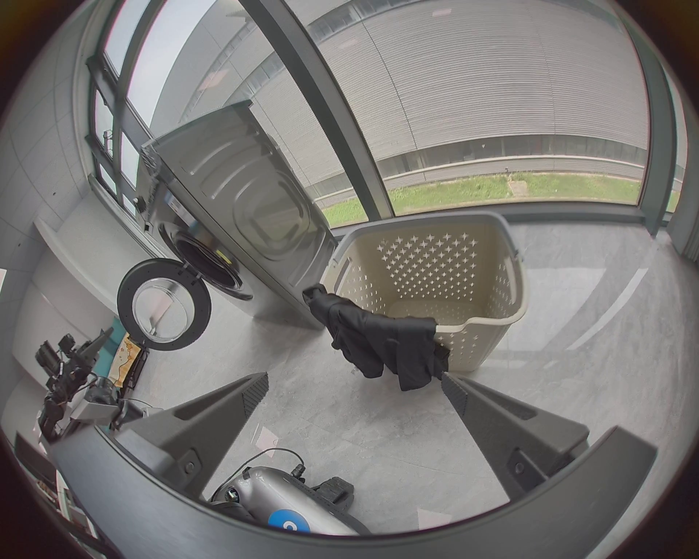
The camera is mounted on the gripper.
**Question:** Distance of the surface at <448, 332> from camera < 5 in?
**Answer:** Nope.

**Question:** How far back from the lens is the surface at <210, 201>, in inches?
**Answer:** 15.3 in.

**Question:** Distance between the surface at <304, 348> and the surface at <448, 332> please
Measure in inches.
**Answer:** 25.5 in.

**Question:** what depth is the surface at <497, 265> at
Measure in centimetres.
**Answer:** 35.3 cm.

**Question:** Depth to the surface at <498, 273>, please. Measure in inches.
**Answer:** 13.8 in.

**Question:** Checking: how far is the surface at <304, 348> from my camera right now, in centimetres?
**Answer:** 76.8 cm.

